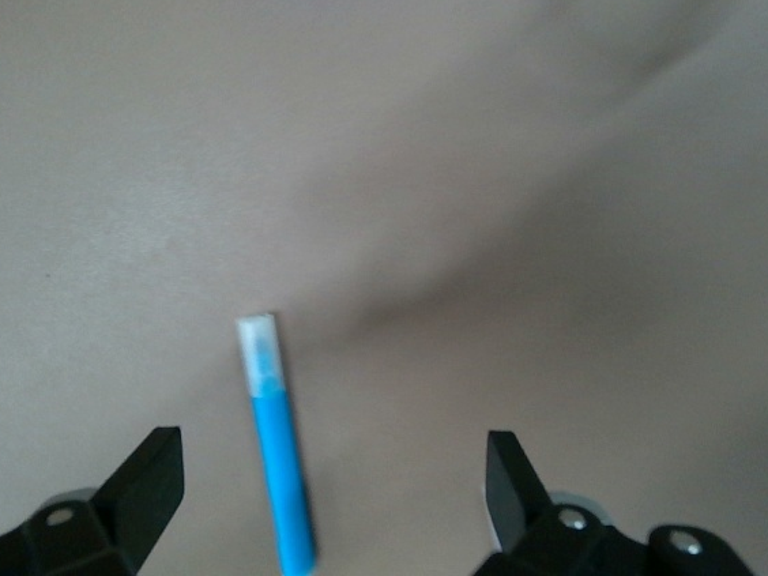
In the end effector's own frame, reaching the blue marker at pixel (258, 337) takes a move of 0.04 m left, 0.01 m up and 0.08 m forward.
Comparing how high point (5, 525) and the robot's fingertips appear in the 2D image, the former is lower.
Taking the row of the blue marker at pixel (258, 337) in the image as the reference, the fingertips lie below it.
